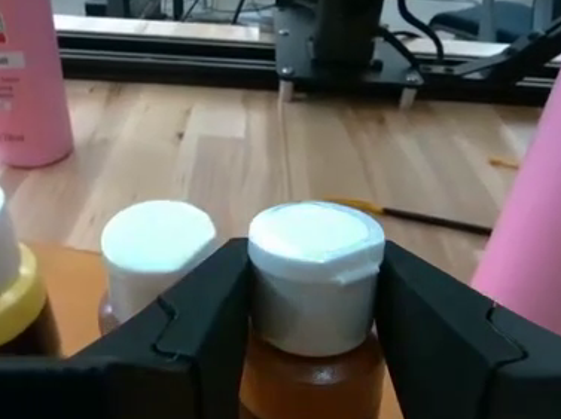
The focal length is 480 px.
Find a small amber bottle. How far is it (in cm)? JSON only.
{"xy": [313, 375], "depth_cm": 8.8}
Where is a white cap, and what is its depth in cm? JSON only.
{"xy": [316, 239], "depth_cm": 8.9}
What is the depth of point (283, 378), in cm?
8.9
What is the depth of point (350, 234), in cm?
9.1
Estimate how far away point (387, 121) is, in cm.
39.7
